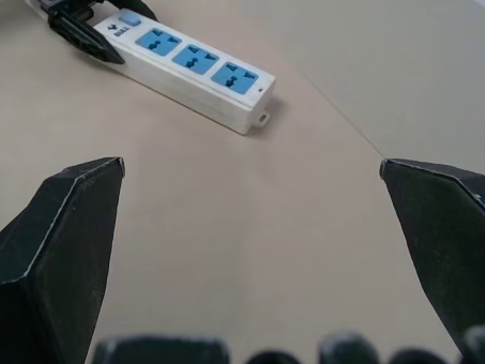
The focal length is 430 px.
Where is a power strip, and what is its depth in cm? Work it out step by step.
Pixel: (214, 84)
Edges: (97, 24), (264, 108)
Span in pixels = sqrt((264 - 97)^2 + (108 - 24)^2) = 187 px
Physical span: about 17.2 cm
Distance = focal length * physical span / span in pixels = 430 * 17.2 / 187 = 39.6 cm
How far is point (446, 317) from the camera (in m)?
0.078
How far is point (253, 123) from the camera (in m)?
0.388
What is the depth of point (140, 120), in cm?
37.3
